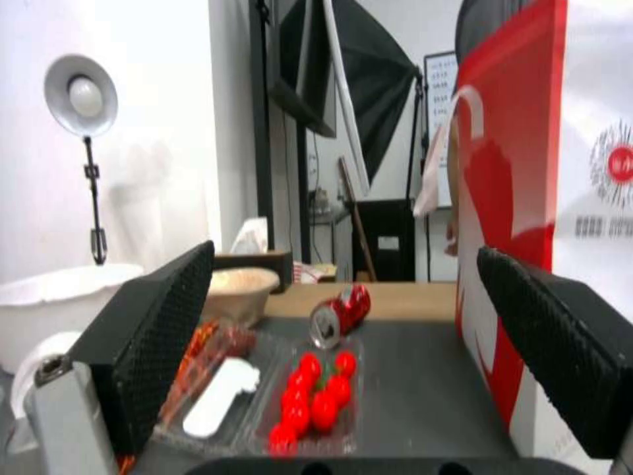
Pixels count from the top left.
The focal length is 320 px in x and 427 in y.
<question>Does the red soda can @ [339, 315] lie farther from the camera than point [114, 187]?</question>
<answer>No.</answer>
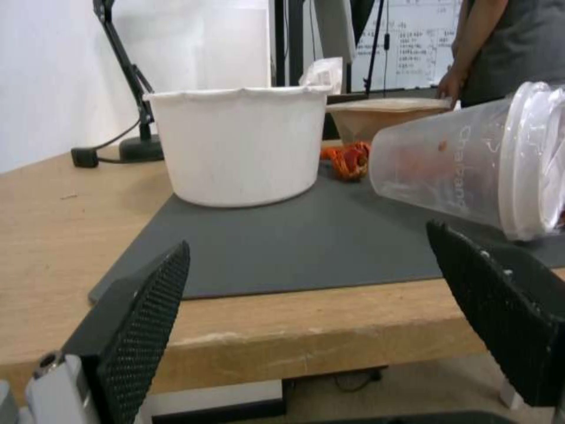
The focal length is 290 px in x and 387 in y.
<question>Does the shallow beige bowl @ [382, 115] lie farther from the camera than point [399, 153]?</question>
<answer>Yes.</answer>
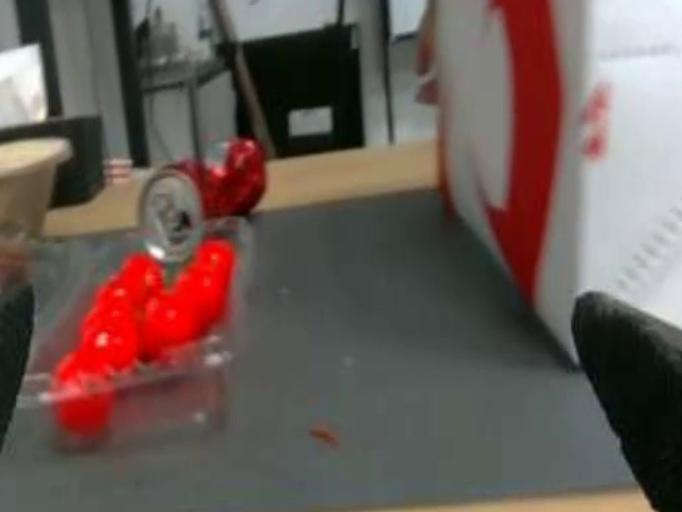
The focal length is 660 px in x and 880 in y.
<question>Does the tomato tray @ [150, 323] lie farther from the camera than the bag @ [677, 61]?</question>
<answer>Yes.</answer>
